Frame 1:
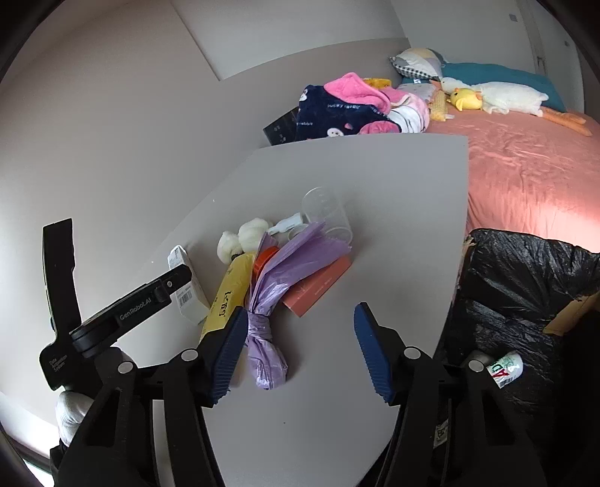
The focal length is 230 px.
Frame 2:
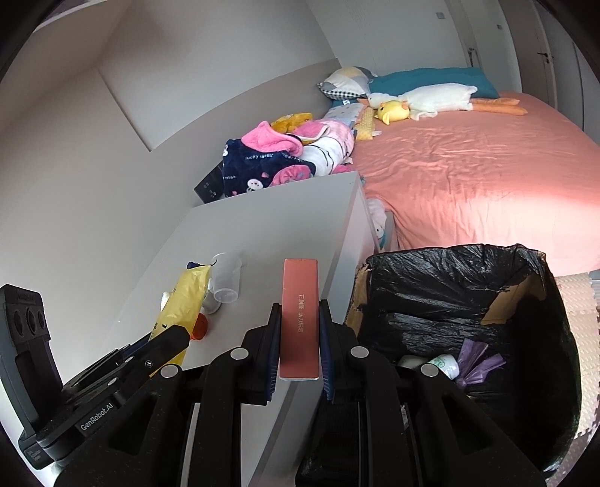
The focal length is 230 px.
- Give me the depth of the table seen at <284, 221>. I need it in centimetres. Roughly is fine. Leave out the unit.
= 36
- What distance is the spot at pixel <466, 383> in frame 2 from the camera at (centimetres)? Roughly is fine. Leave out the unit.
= 29
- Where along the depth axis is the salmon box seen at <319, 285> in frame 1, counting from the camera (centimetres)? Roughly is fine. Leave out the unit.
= 19
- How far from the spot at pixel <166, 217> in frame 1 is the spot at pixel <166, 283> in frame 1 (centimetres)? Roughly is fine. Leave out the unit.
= 33
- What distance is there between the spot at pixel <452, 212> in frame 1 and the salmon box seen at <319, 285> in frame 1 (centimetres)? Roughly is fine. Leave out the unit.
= 15
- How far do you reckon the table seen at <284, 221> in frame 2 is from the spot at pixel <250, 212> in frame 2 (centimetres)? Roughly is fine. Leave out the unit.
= 11
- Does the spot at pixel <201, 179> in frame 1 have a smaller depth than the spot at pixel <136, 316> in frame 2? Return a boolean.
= false
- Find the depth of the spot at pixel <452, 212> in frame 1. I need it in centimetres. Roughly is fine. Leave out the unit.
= 19
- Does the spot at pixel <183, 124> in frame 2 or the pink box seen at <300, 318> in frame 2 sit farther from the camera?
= spot at pixel <183, 124> in frame 2
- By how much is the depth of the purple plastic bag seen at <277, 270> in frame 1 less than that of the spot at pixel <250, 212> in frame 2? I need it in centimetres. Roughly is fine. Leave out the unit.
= 26
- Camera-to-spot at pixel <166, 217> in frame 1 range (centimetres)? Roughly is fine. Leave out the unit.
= 43
